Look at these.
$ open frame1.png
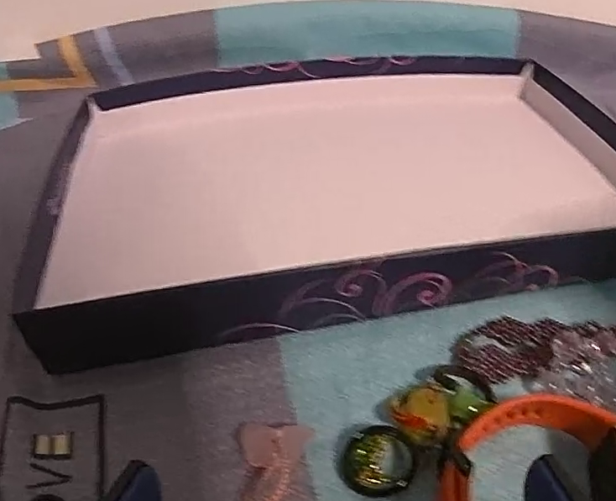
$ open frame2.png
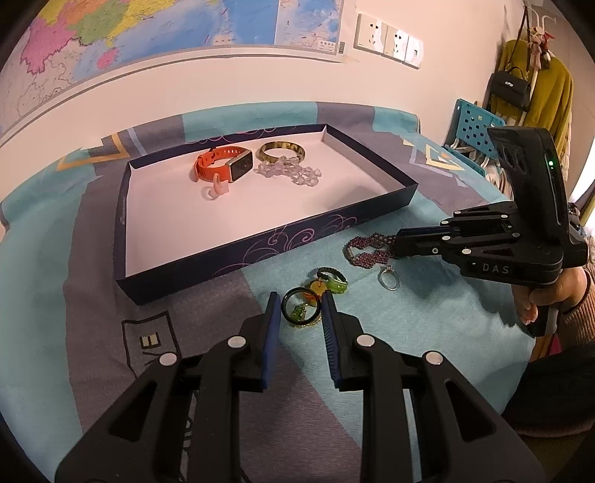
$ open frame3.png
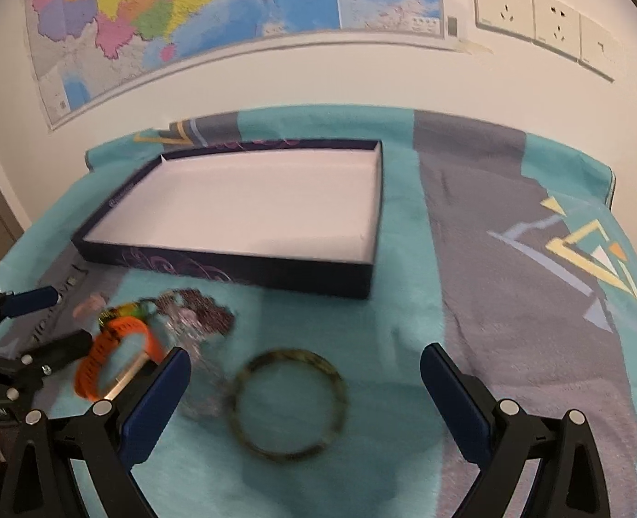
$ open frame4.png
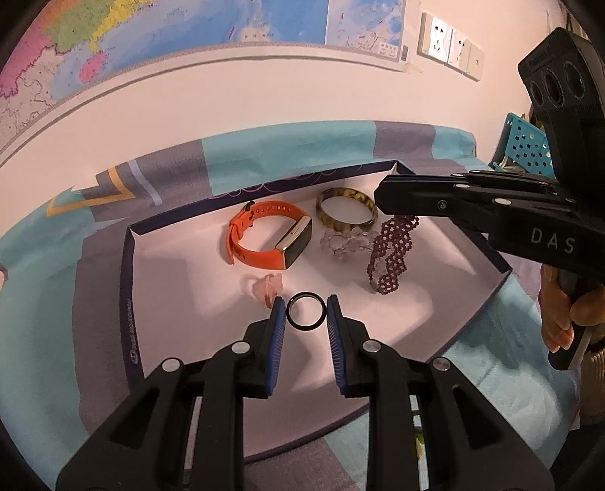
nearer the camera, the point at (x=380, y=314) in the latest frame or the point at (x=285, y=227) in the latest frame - The point at (x=380, y=314) in the latest frame.
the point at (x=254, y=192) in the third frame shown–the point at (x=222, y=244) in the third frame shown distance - 0.078 meters.
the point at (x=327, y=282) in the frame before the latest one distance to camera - 0.170 meters.
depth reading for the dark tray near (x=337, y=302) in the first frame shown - 0.174 meters.
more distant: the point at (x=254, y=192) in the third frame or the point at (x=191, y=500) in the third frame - The point at (x=254, y=192) in the third frame.
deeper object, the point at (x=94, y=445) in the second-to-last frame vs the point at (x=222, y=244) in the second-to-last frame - The point at (x=222, y=244) in the second-to-last frame.
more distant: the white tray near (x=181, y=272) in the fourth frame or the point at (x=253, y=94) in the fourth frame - The point at (x=253, y=94) in the fourth frame.
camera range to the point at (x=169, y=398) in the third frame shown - 0.081 meters.
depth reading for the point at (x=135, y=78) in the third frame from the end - 0.210 meters.
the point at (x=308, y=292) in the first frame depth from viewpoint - 0.169 meters.
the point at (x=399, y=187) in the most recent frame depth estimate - 0.111 meters.
